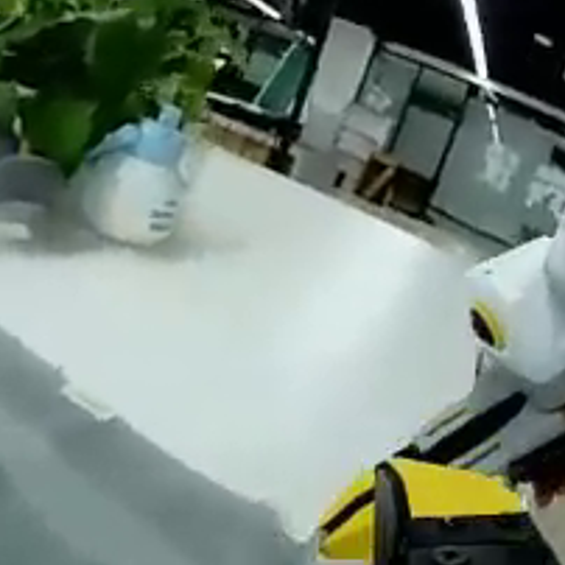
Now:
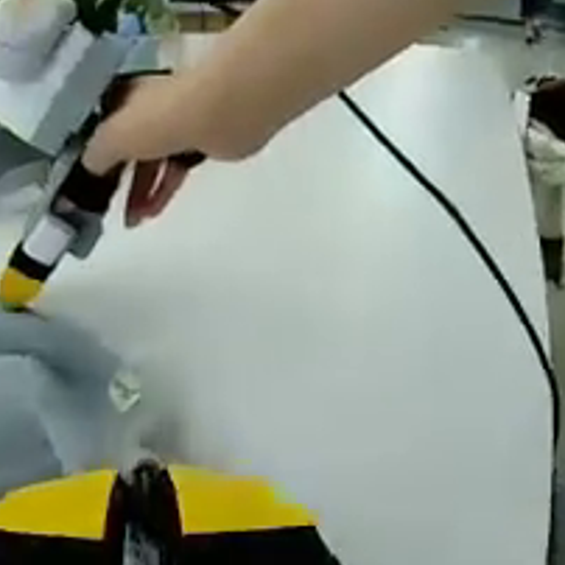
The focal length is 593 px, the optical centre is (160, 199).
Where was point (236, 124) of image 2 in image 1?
moved
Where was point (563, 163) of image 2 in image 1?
hidden
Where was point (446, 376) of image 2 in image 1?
hidden
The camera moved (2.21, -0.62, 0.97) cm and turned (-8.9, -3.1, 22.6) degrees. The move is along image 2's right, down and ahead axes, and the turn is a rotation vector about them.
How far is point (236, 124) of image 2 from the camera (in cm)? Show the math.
Match in image 1: it moved, so can't triangulate
Depth by eye ≈ 27.4 cm
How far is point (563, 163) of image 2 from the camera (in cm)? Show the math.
Match in image 1: hidden, so can't triangulate
Depth by eye ≈ 78.0 cm
